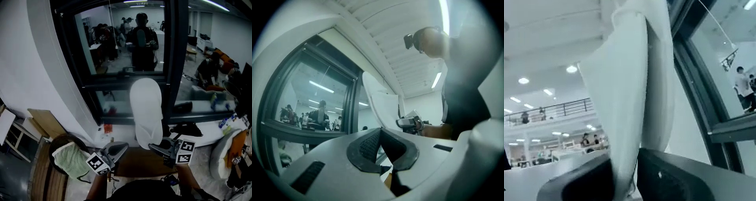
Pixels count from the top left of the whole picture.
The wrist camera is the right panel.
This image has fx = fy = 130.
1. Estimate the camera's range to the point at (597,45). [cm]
It's about 222.1 cm away.
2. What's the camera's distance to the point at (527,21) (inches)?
54.7 in.
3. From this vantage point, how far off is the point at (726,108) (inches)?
It's 32.6 in away.
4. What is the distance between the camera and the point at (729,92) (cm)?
Around 86.9 cm.
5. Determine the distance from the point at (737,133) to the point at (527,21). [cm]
It comes to 249.8 cm.
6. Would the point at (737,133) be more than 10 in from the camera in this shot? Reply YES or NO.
YES.
